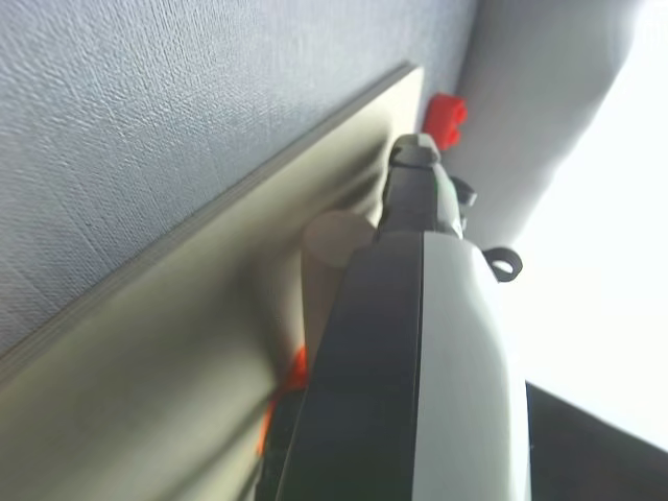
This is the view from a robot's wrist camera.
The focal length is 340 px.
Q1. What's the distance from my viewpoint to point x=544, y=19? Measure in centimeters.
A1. About 21.1 cm from the camera.

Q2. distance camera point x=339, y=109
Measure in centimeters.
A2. I'd estimate 12.9 cm.

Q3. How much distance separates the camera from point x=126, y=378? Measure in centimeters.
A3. Its depth is about 8.8 cm.

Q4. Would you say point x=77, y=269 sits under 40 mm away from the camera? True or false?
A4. false

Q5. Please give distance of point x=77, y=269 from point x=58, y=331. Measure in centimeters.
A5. About 1.3 cm.

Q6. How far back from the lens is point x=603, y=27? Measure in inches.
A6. 8.0 in from the camera.

